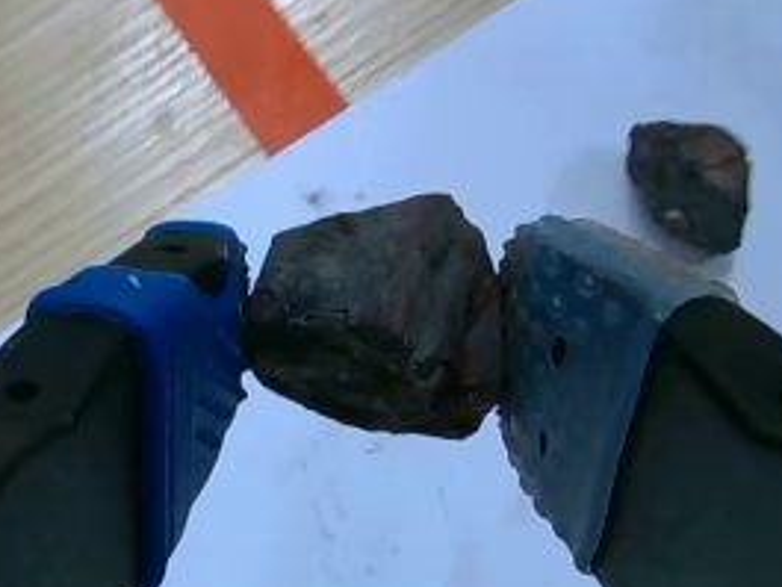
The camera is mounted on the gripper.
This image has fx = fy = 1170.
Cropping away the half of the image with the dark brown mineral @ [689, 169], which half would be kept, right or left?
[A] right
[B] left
B

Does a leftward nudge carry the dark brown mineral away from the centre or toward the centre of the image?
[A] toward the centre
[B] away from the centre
A

